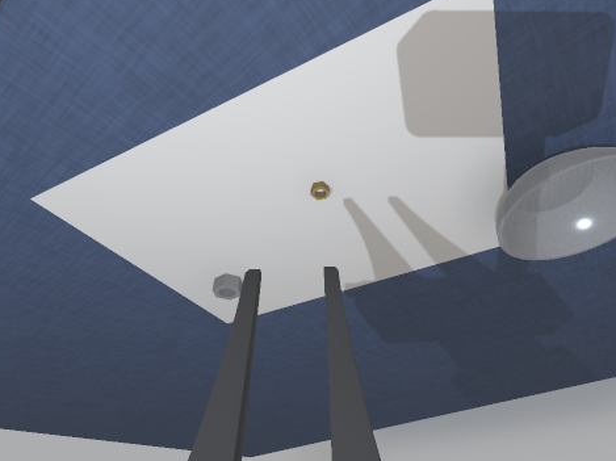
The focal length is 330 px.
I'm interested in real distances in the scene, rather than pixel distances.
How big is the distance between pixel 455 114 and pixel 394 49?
2.50 inches

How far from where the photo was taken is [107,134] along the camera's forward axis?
21.5 centimetres

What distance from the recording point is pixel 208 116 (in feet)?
0.672

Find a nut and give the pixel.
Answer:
(319, 195)

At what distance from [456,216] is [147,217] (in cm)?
26.2

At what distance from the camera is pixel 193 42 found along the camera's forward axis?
171mm

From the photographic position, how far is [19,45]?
0.172 meters

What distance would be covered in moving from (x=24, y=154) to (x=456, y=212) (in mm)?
326

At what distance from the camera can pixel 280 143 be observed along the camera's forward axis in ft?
0.726

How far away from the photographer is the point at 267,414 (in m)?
0.767

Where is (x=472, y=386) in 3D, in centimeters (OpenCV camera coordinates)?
(33.3, 31.2, 67.4)

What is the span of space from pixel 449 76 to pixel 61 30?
215 millimetres

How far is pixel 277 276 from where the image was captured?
0.347 meters

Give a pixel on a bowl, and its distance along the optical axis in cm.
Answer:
[578, 201], 26.1 cm

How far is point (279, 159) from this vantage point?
232 millimetres

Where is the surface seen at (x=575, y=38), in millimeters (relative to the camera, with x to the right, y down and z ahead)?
(153, -109, 169)
